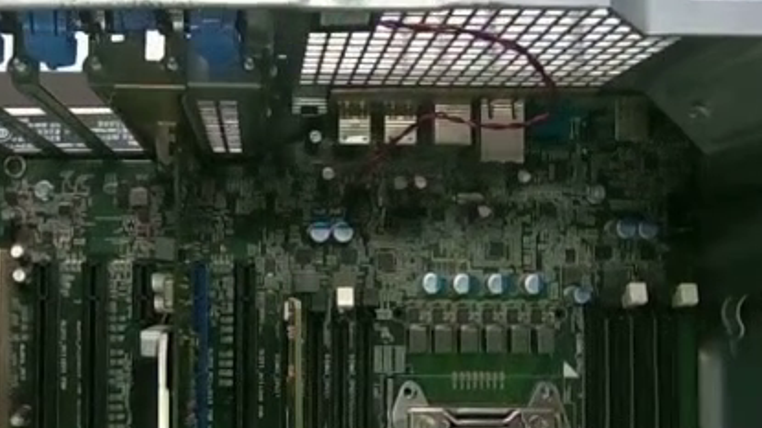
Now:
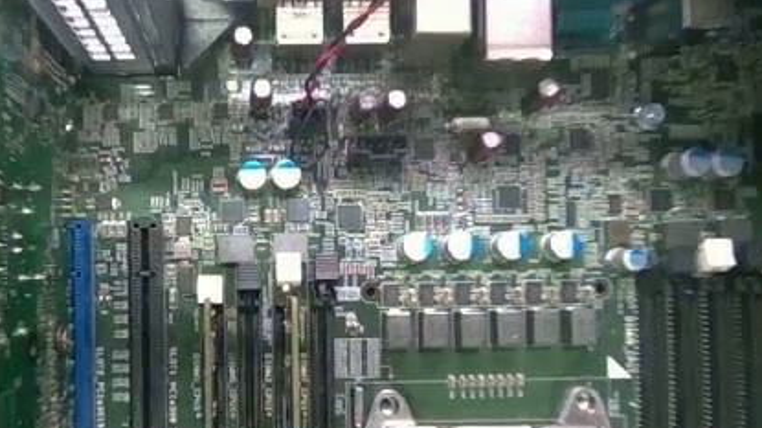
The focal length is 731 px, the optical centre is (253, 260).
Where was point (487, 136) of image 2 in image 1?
[481, 209]
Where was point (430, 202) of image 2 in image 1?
[441, 252]
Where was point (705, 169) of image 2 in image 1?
[632, 233]
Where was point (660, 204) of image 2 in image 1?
[602, 256]
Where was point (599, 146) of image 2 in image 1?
[560, 214]
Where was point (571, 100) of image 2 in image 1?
[541, 182]
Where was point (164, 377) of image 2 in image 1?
[255, 369]
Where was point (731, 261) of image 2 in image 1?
[645, 299]
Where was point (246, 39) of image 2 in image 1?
[317, 139]
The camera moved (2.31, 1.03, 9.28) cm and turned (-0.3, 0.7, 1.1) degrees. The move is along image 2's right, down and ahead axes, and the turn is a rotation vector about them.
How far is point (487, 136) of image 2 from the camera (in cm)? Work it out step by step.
Match in image 1: (481, 209)
Lens distortion: small
With the camera's turn undone = (481, 209) rotated by (0.3, -0.7, -1.1) degrees = (470, 201)
Disparity in y = 201 - 136 = 65 px
Pixels from centre = 201 - 260 = -59 px
Depth = (focal length * move down - pixels from centre * move ahead) / disparity = (731 * 1.03 - (-59) * 9.28) / 65 = (752.93 - (-547.52)) / 65 = 1300.45 / 65 = 20.0 cm
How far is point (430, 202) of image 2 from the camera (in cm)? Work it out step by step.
Match in image 1: (441, 252)
Lens distortion: small
With the camera's turn undone = (441, 252) rotated by (0.3, -0.7, -1.1) degrees = (431, 245)
Disparity in y = 245 - 202 = 43 px
Pixels from centre = 245 - 260 = -15 px
Depth = (focal length * move down - pixels from centre * move ahead) / disparity = (731 * 1.03 - (-15) * 9.28) / 43 = (752.93 - (-139.2)) / 43 = 892.13 / 43 = 20.7 cm
